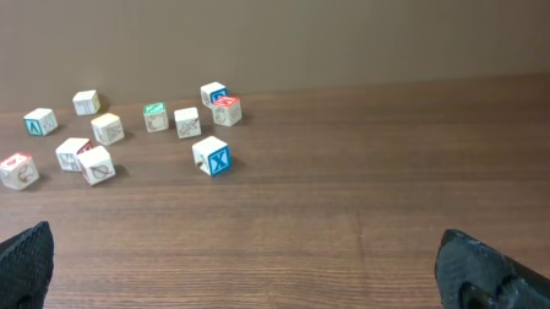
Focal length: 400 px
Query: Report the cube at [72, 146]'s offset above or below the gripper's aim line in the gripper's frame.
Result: 18.1 centimetres down
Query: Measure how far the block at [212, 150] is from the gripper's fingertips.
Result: 35.4 centimetres
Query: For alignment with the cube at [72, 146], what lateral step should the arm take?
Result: 21.4 centimetres left
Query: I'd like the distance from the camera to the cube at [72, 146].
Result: 48.8 centimetres
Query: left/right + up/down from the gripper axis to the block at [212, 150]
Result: 3.8 centimetres left, 16.3 centimetres down
